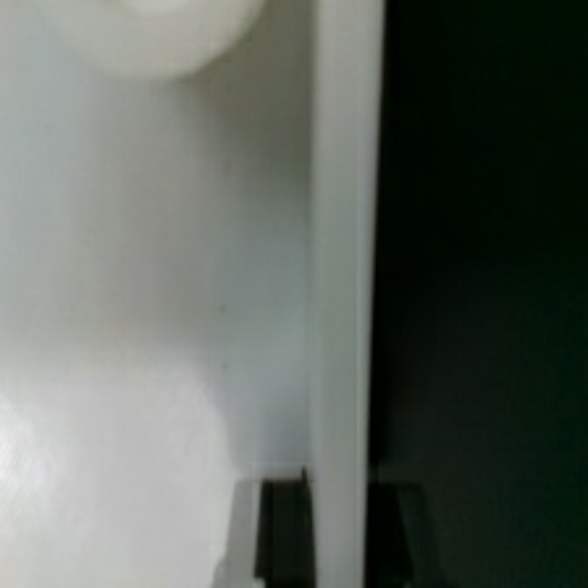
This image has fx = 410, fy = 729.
* **the spot at pixel (468, 337) depth estimate:** 117 millimetres.
